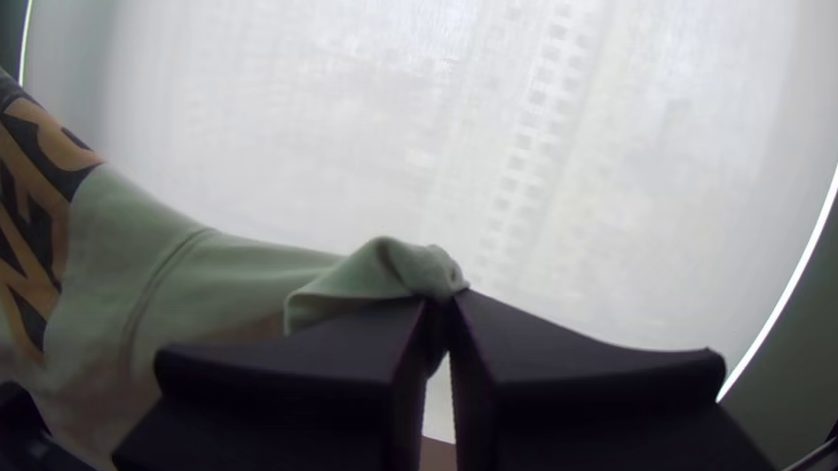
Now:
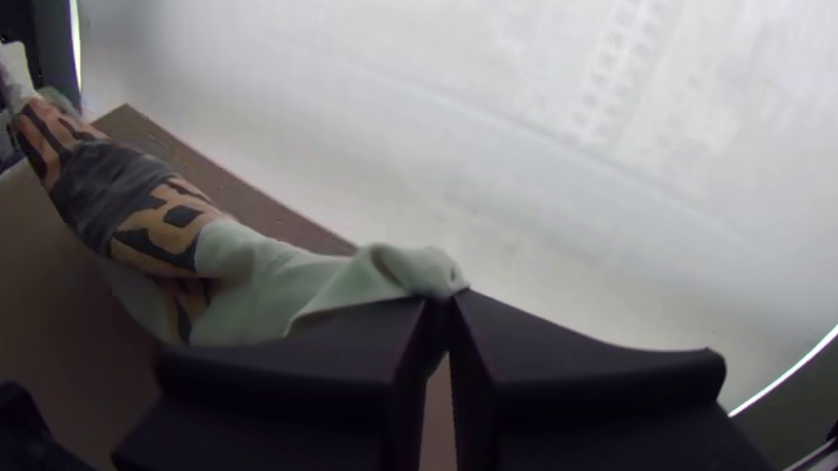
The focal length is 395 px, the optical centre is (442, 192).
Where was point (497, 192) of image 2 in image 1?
hidden
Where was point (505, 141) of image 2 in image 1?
hidden
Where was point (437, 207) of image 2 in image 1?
hidden
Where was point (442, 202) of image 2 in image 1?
hidden
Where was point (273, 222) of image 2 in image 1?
hidden
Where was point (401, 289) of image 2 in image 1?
on the gripper
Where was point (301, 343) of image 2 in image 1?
on the gripper
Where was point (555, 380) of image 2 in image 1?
on the gripper
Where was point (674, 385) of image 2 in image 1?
on the gripper
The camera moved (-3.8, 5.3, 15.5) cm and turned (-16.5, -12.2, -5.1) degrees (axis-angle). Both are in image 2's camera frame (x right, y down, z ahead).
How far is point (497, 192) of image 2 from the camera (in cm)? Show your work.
Same point in image 1: hidden, so can't triangulate
Estimated depth ≈ 57.5 cm
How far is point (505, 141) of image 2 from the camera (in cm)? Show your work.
Same point in image 1: hidden, so can't triangulate
Estimated depth ≈ 53.1 cm
